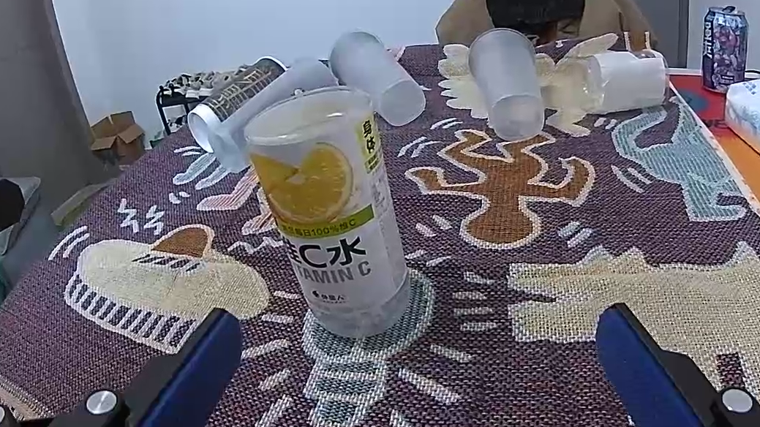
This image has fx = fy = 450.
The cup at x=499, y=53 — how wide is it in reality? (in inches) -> Approximately 2.4 in.
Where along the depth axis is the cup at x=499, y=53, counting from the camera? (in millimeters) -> Approximately 488 mm.
